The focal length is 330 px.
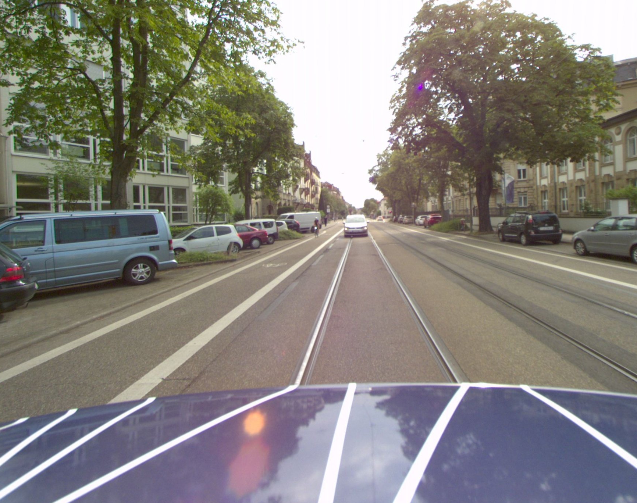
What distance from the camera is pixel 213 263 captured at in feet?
42.2

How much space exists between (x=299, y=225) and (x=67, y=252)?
2400 cm

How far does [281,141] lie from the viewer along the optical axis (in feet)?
74.1

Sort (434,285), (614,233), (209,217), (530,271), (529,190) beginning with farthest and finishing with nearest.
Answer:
(529,190)
(209,217)
(614,233)
(530,271)
(434,285)

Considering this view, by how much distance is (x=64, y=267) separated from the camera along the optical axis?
27.2 feet

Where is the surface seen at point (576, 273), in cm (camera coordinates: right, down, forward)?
(681, 60, 824)

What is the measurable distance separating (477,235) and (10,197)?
25664 mm

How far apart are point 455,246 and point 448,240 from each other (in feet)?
12.0

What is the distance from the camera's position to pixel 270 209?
49.3 meters

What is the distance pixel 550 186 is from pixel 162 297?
35.1 meters

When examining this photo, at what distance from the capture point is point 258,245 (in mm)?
18748

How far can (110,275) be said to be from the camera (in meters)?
8.87

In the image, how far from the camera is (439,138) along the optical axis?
23.7m

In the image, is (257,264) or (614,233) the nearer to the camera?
(614,233)

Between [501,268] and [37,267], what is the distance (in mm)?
11288

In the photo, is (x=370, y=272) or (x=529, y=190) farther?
(x=529, y=190)

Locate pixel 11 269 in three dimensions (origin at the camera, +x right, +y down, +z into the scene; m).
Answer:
(-5.16, 0.26, 6.35)

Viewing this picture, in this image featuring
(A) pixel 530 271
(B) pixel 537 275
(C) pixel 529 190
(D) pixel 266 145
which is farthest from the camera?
(C) pixel 529 190

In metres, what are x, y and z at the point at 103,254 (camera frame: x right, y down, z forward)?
(-5.10, 0.03, 8.72)

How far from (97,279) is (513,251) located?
14.5 meters

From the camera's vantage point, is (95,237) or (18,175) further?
(18,175)

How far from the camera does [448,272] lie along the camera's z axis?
9.24 metres

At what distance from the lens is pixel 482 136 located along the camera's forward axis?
21.8 m
